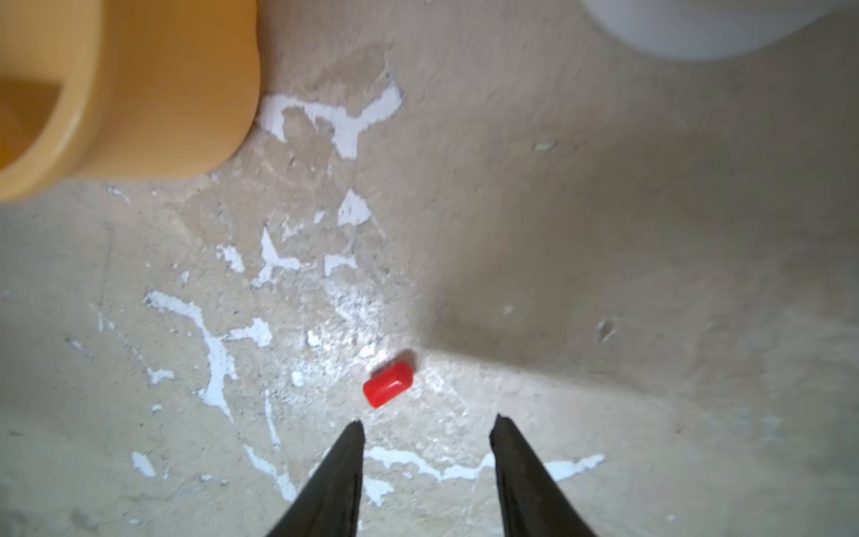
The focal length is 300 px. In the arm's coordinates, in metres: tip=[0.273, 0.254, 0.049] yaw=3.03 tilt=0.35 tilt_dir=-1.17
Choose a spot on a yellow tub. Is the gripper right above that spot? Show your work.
Yellow tub: at (129, 81)
Spot straight below the gripper: (445, 376)
Gap right in the picture ~ -0.066 m
Gap up in the picture ~ 0.093 m
Picture right, in the arm's axes = (cos(yaw), sin(yaw)) = (cos(3.03), sin(3.03)) = (-0.994, 0.111)
Picture up, in the arm's axes = (-sin(yaw), cos(yaw)) = (-0.111, -0.994)
Move = gap right * picture right + gap up * picture up = -0.066 * (-0.994, 0.111) + 0.093 * (-0.111, -0.994) = (0.055, -0.100) m
Goal = tip + move = (0.273, 0.254) + (0.055, -0.100) = (0.328, 0.154) m
Length of the move = sqrt(0.055**2 + (-0.100)**2) = 0.114 m
Lined up (within 0.02 m)? 0.114 >= 0.02, so no
